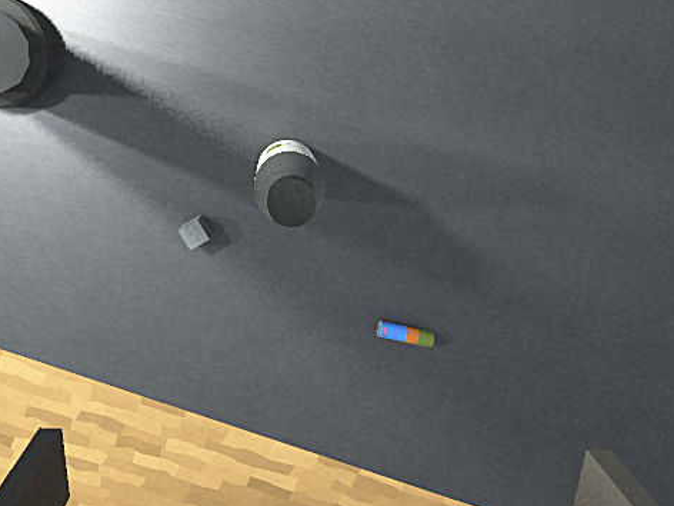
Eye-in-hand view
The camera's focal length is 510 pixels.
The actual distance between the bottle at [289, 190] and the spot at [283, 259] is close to 16.5 centimetres.
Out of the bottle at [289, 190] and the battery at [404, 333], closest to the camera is the bottle.
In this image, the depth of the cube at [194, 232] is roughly 42.3 centimetres.
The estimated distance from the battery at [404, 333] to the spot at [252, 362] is 14.6 centimetres.
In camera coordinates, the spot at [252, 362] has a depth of 49.1 centimetres.
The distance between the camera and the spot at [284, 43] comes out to 40.2 centimetres.
